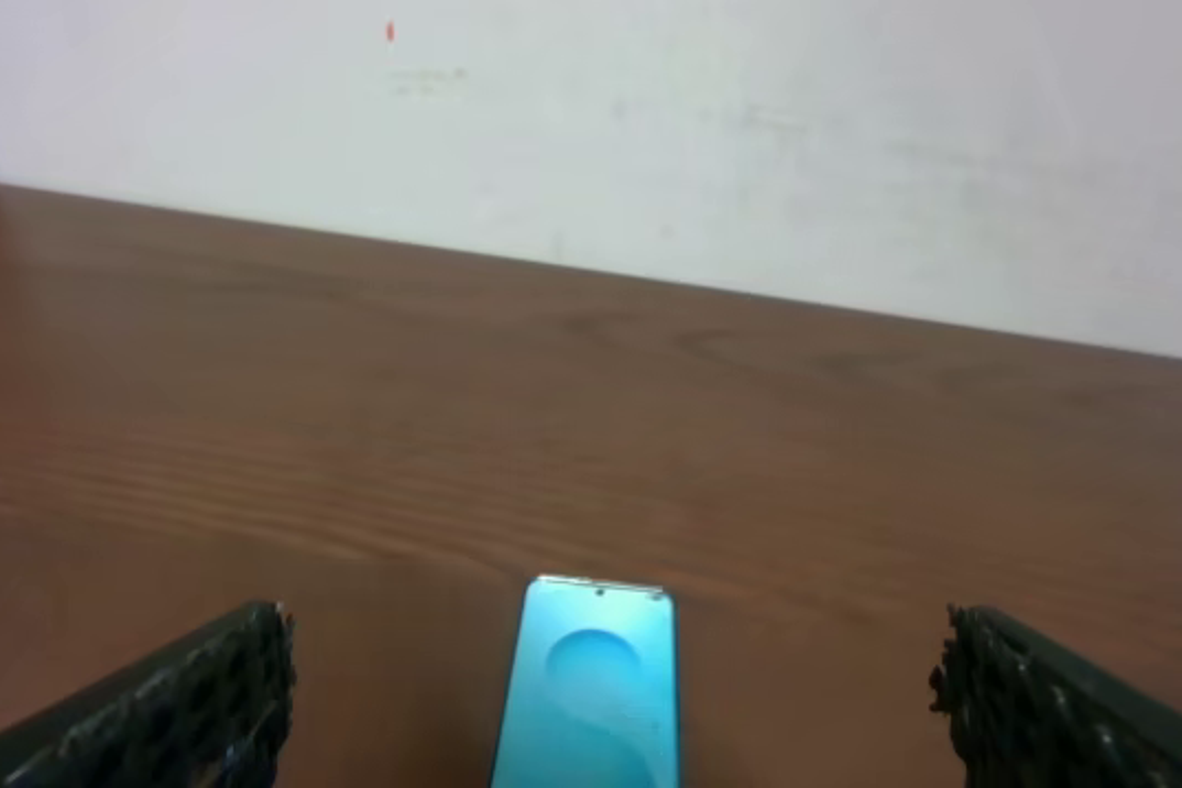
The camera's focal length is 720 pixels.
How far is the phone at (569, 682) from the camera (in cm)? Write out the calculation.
Real span ≈ 6.5 cm
Opposite edges: (511, 682), (674, 682)
Apparent span = 674 - 511 = 163 px
Distance from the camera = focal length * real span / apparent span = 720 * 6.5 / 163 = 28.7 cm
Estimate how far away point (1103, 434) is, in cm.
51.5
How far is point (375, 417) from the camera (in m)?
0.413
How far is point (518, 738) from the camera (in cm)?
26.3
